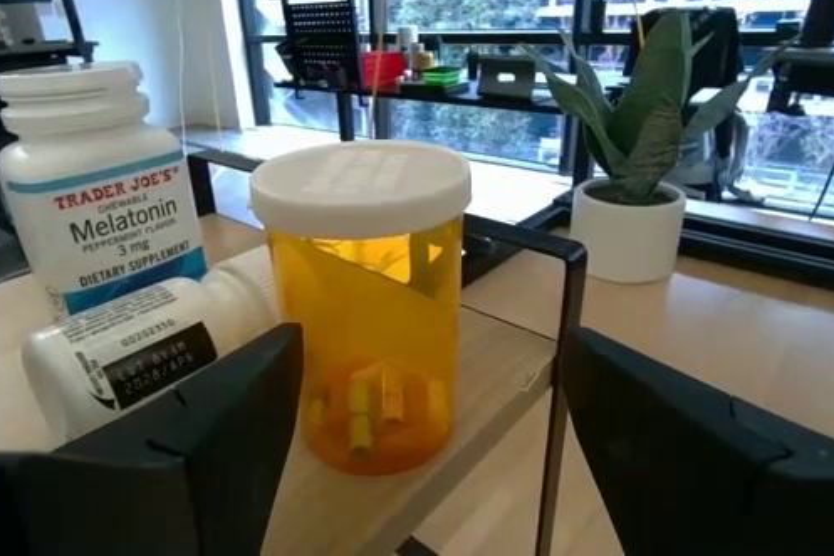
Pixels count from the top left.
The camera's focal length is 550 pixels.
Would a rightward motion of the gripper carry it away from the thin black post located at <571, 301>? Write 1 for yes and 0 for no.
0
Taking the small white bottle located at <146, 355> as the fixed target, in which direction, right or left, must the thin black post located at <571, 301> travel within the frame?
left
